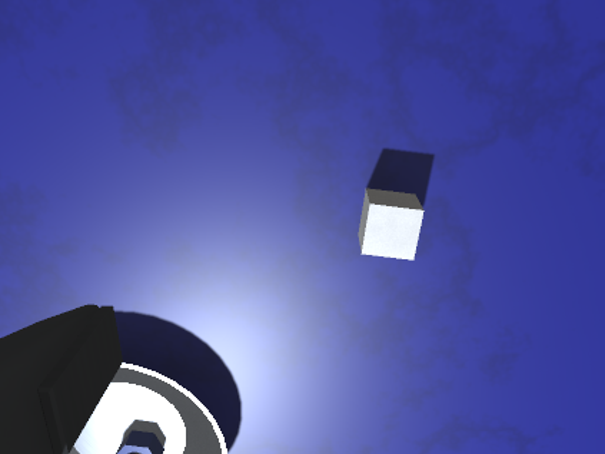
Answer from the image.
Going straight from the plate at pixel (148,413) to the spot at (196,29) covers 0.239 meters.
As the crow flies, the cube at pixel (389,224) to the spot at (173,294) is 0.139 meters.
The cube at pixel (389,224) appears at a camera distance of 0.268 meters.
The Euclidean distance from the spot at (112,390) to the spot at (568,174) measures 0.304 meters.
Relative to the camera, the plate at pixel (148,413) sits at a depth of 0.347 meters.
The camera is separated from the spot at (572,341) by 0.320 meters.
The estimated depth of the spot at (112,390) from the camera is 0.341 meters.
